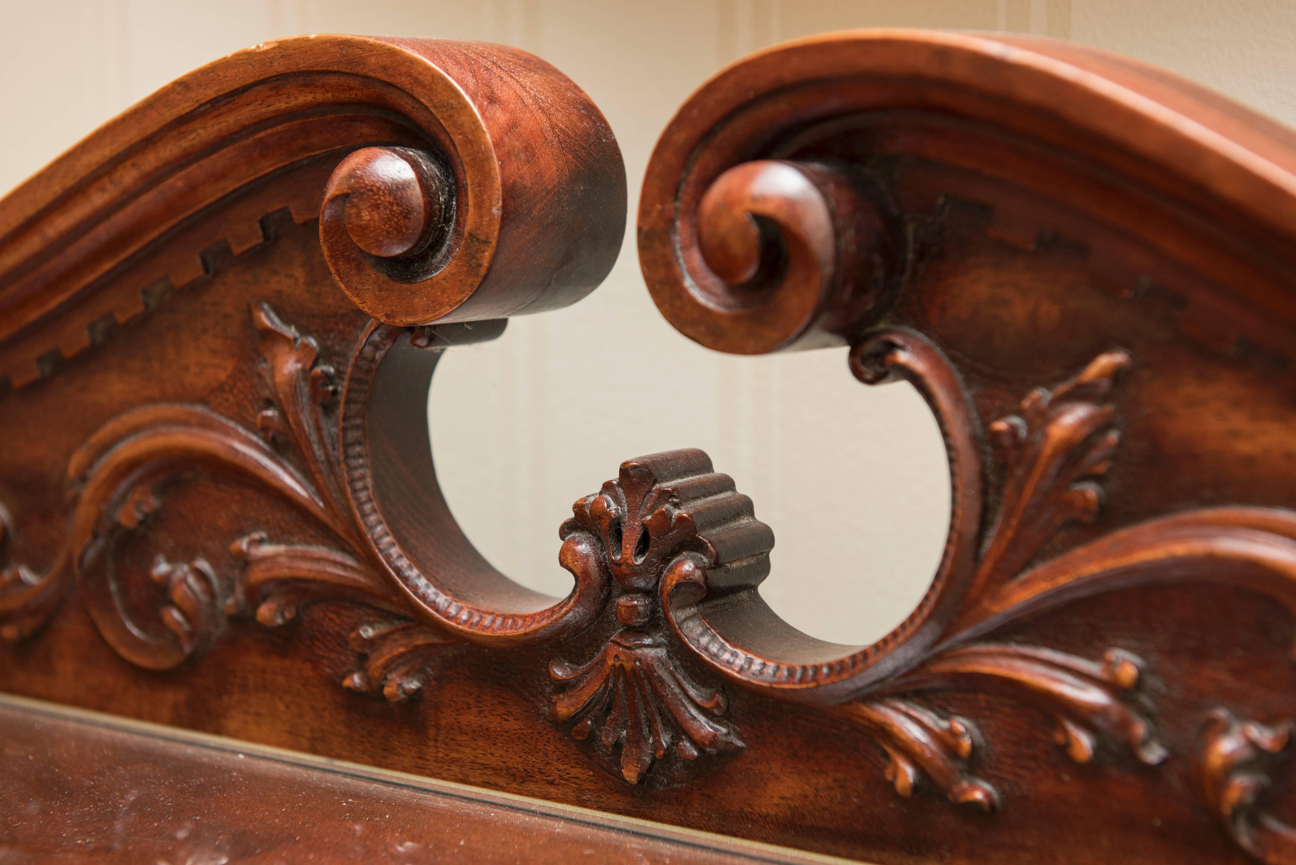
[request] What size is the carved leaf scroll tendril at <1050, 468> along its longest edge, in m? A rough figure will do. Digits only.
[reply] 0.08
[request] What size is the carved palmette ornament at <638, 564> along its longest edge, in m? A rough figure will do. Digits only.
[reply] 0.10
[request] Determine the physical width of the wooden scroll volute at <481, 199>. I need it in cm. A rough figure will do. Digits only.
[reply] 8
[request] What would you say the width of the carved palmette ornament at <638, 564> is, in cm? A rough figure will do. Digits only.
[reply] 6
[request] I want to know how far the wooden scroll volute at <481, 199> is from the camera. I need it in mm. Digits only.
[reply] 555
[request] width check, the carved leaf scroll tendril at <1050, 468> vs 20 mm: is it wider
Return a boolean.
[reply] True
